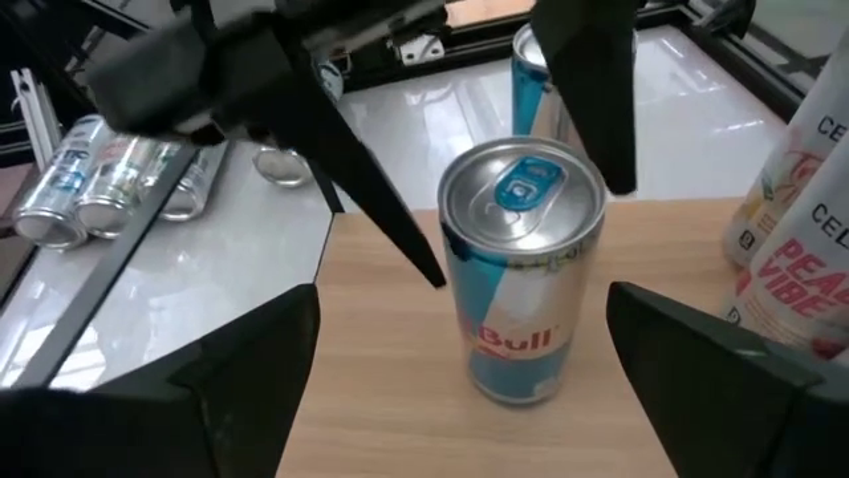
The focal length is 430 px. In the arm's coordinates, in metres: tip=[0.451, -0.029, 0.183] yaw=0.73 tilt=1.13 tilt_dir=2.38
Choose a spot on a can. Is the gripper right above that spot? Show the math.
Can: at (520, 271)
Spot straight below the gripper: (491, 469)
Gap right in the picture ≈ 0.017 m
Gap up in the picture ≈ 0.019 m
Picture right, in the arm's axes = (cos(yaw), sin(yaw)) = (cos(0.73), sin(0.73)) = (0.745, 0.667)
Picture up, in the arm's axes = (-sin(yaw), cos(yaw)) = (-0.667, 0.745)
Move = gap right × picture right + gap up × picture up = 0.017 × (0.745, 0.667) + 0.019 × (-0.667, 0.745) = (0.000, 0.025) m
New position = tip + move = (0.451, -0.029) + (0.000, 0.025) = (0.451, -0.004) m
Length of the move = √(0.000² + 0.025²) = 0.025 m
Lined up (within 0.02 m)? 0.025 ≥ 0.02, so no
